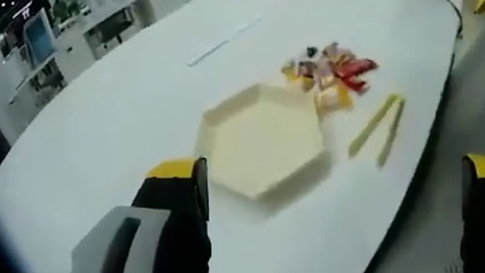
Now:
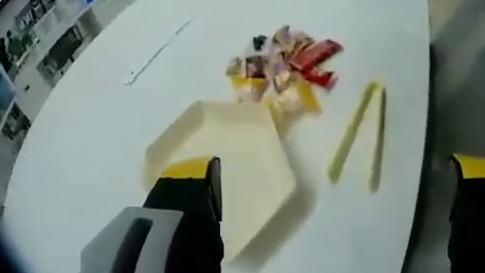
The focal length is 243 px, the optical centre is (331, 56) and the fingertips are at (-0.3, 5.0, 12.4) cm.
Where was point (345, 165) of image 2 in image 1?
[363, 147]
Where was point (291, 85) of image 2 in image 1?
[333, 86]
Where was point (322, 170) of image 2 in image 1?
[345, 148]
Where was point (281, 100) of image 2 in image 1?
[323, 95]
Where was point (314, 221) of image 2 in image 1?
[329, 183]
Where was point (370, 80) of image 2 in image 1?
[394, 92]
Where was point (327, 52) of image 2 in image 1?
[365, 67]
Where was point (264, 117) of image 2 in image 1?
[309, 104]
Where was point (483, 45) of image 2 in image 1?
out of view
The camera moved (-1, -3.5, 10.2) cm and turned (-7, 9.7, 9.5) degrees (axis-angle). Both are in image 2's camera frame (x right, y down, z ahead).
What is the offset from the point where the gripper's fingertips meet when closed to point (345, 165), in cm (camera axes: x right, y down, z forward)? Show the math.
Same point in image 1: (363, 147)
Lens distortion: small
Without the rotation = (363, 147) rotated by (7, -9.7, -9.5) degrees = (333, 111)
Parallax in y = 111 - 165 = -54 px
Pixels from centre = 111 - 56 = 55 px
Depth = (focal length * move down - pixels from centre * move ahead) / parallax = (243 * (-3.5) - 55 * 10.2) / (-54) = (-850.5 - 561) / (-54) = -1411.5 / (-54) = 26.1 cm
Right of the camera ≈ 1.7 cm
Down from the camera ≈ 12.7 cm
Offset = (right, down, depth) - fingertips = (1.7, 12.7, 26.1) - (-0.3, 5.0, 12.4) = (2.0, 7.7, 13.7) cm
Between the fingers? no
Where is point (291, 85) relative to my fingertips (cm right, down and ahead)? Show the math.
Same point in image 1: (333, 86)
Lens distortion: small
Without the rotation = (333, 86) rotated by (7, -9.7, -9.5) degrees = (294, 59)
Parallax in y = 59 - 85 = -26 px
Pixels from centre = 59 - 56 = 3 px
Depth = (focal length * move down - pixels from centre * move ahead) / parallax = (243 * (-3.5) - 3 * 10.2) / (-26) = (-850.5 - 30.6) / (-26) = -881.1 / (-26) = 33.9 cm
Right of the camera = (x - centre x) * depth / focal length = (291 - 331) * 33.9 / 243 = -5.6 cm
Down from the camera = (y - centre y) * depth / focal length = (85 - 56) * 33.9 / 243 = 4.0 cm
Offset = (right, down, depth) - fingertips = (-5.6, 4.0, 33.9) - (-0.3, 5.0, 12.4) = (-5.3, -1.0, 21.5) cm
Between the fingers? no
